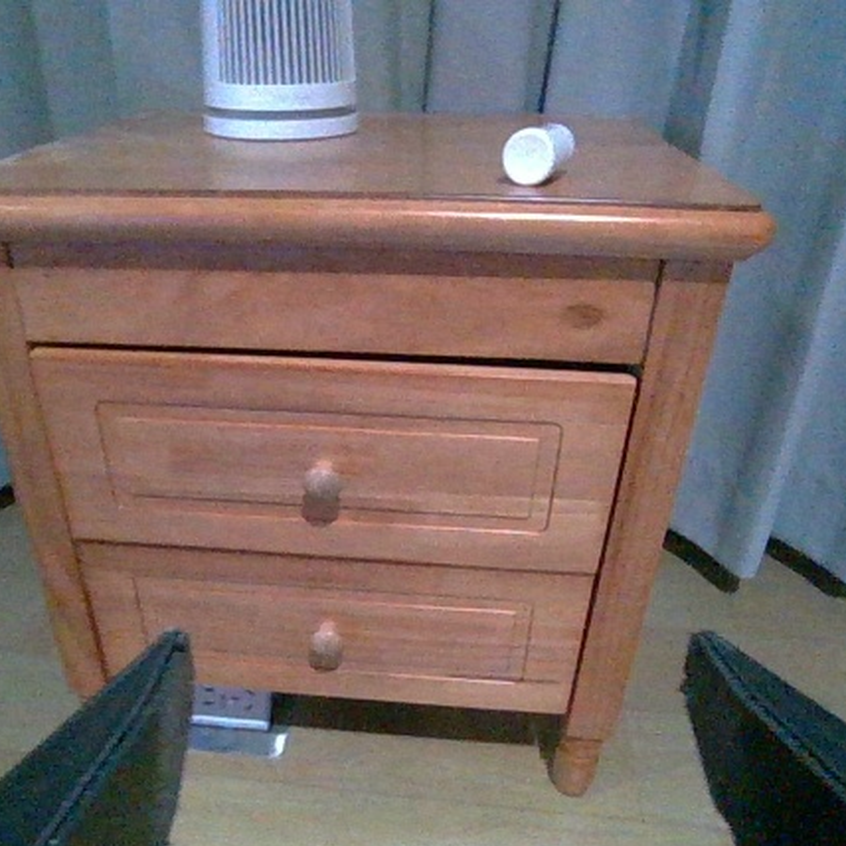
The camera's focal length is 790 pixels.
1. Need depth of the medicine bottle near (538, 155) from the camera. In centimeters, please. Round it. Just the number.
44
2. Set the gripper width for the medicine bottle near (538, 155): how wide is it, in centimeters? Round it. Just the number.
3
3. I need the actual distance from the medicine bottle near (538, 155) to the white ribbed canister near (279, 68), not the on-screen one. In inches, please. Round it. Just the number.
10
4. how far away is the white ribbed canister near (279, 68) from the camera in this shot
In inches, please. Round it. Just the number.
24
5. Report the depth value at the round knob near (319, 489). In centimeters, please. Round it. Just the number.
52
